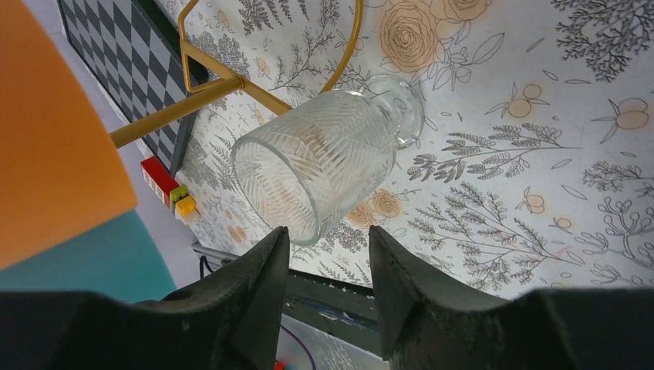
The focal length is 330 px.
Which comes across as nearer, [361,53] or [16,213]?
[16,213]

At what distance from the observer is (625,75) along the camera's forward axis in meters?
0.15

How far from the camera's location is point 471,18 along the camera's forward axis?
0.572 feet

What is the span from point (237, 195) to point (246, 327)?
0.45 meters

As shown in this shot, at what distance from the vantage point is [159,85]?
1.424 ft

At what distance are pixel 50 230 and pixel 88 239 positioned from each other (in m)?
0.02

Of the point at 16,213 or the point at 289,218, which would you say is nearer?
the point at 16,213

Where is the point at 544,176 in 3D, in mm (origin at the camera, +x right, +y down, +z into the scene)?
(124, -7, 192)

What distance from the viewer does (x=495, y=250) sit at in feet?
0.80

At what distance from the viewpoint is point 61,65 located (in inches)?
3.26

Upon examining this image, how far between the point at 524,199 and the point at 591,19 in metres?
0.10

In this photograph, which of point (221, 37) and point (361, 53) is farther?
point (221, 37)

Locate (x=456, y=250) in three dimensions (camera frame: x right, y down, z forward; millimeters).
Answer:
(102, 50, 268)

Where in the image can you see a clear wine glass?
(324, 150)

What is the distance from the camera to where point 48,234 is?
3.94 inches

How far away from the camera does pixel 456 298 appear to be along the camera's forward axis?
6.7cm

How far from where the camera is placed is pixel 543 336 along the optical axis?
0.104ft

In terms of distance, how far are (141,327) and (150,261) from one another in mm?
110

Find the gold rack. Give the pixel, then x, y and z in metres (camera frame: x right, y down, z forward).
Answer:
(185, 108), at (-0.099, -0.055, 0.227)
